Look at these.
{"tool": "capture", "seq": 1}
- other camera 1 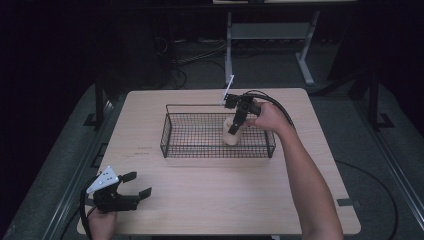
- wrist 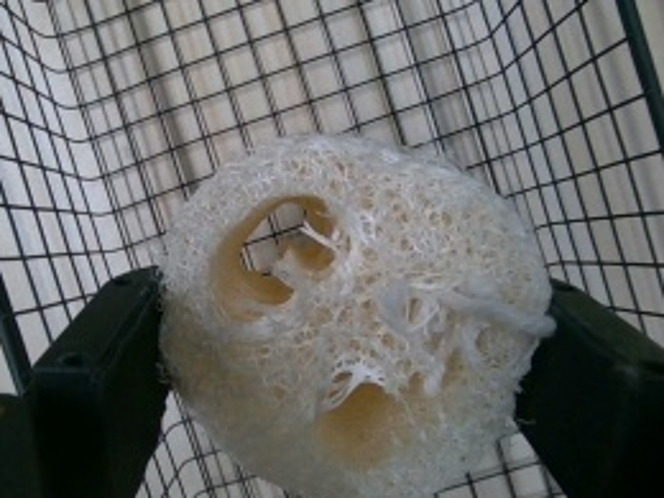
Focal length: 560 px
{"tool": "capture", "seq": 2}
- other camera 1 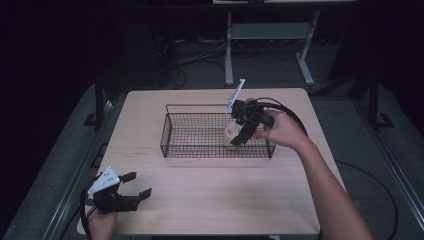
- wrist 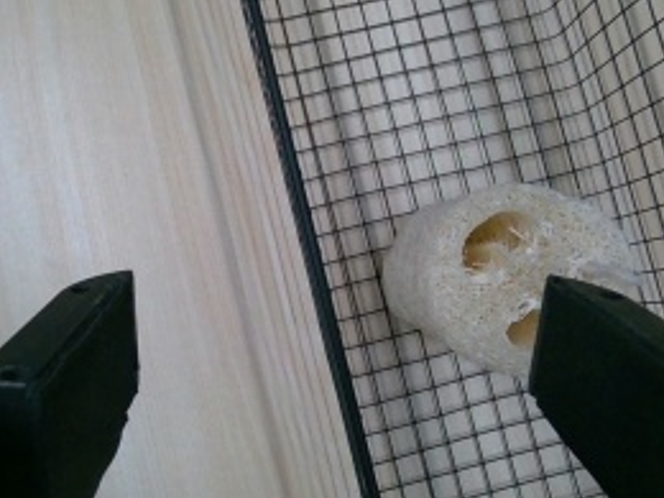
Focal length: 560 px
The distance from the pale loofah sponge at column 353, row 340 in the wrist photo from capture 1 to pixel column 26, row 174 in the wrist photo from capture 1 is 17 cm.
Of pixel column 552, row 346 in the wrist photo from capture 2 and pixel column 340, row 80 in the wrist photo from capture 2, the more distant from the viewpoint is pixel column 340, row 80 in the wrist photo from capture 2.
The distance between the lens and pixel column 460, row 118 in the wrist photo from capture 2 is 27 cm.
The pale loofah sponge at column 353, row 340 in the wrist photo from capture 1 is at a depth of 7 cm.
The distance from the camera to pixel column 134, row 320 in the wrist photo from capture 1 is 8 cm.
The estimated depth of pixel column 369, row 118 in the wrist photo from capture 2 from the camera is 27 cm.
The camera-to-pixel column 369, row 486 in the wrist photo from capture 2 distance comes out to 17 cm.
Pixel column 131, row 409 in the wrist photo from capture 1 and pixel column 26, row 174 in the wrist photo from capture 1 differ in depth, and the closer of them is pixel column 131, row 409 in the wrist photo from capture 1.
